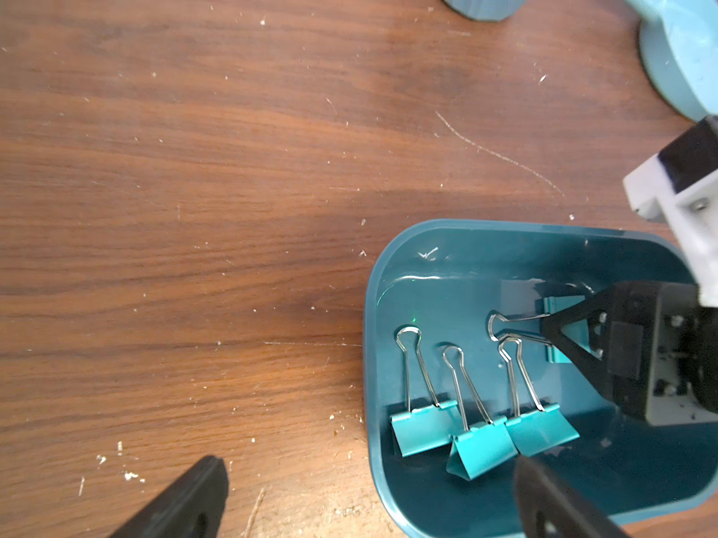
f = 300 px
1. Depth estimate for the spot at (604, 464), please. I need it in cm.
21cm
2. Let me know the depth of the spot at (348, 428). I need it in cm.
20cm
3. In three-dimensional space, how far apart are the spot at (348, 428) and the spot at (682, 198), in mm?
229mm
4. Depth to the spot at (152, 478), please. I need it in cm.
18cm
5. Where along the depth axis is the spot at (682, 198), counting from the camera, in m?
0.16m
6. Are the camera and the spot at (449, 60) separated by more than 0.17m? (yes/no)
yes
